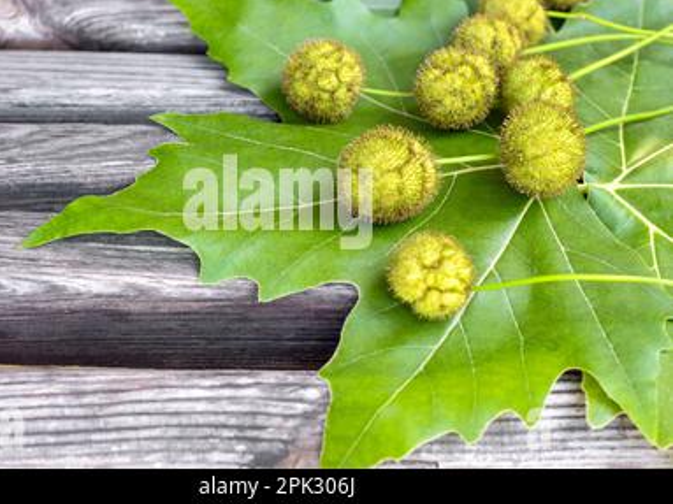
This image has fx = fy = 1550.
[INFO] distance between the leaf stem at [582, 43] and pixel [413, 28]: 5.3 centimetres
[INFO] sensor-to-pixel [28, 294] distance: 42.6 centimetres
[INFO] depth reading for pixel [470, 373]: 39.8 centimetres
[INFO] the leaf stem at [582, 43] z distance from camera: 48.6 centimetres
